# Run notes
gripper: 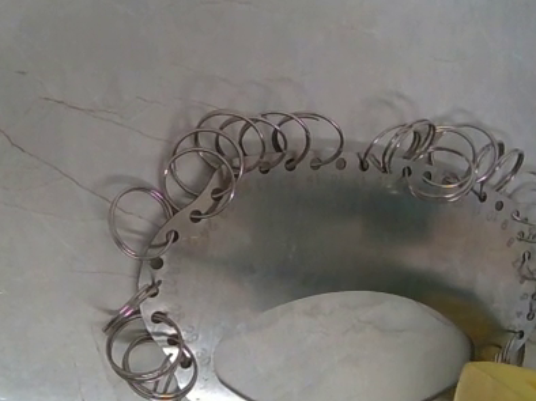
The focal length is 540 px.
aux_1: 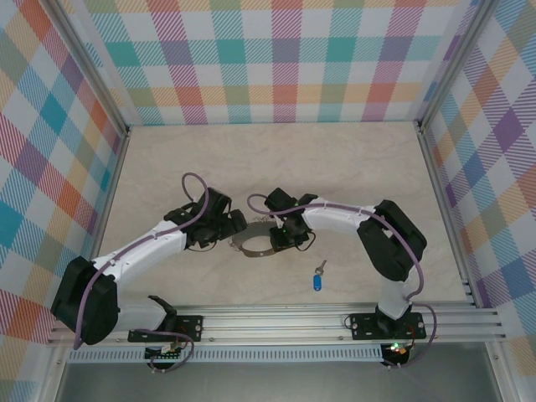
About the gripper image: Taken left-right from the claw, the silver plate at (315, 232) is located 4.1 cm right.
